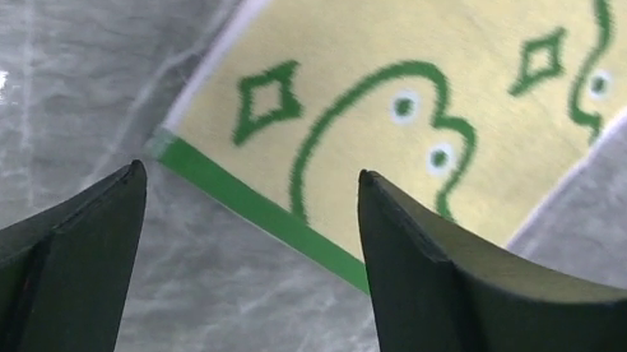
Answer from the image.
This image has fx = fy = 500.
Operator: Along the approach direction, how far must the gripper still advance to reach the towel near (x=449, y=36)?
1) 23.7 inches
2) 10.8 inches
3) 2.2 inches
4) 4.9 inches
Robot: 4)
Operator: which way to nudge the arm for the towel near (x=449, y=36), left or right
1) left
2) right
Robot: 2)
